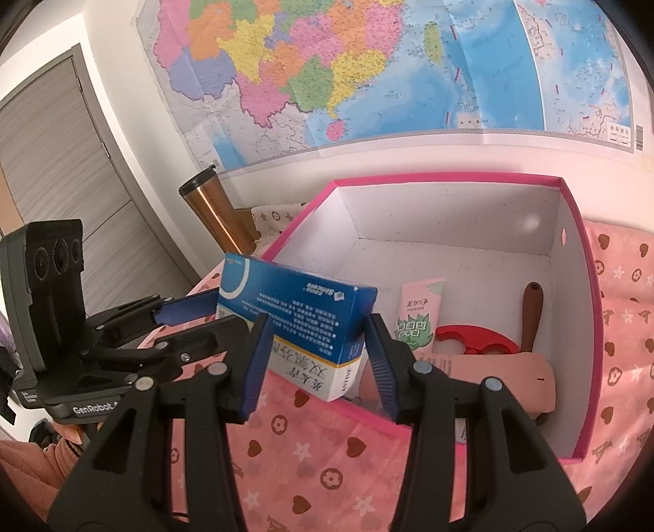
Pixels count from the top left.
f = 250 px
Q1. what is the distance from camera to point 287,217 minus the distance to point 331,375
In cm, please. Tell me briefly.
A1. Around 36.3 centimeters, I think.

Q2. what is the distance from camera to point 388,109 minus the distance to point 385,66
In cm, please. Tell me briefly.
A2. Around 3.9 centimeters, I think.

Q3. what is the distance from camera to point 202,240 minus the distance to point 503,262
In cm, please. Tell me briefly.
A3. Around 93.2 centimeters, I think.

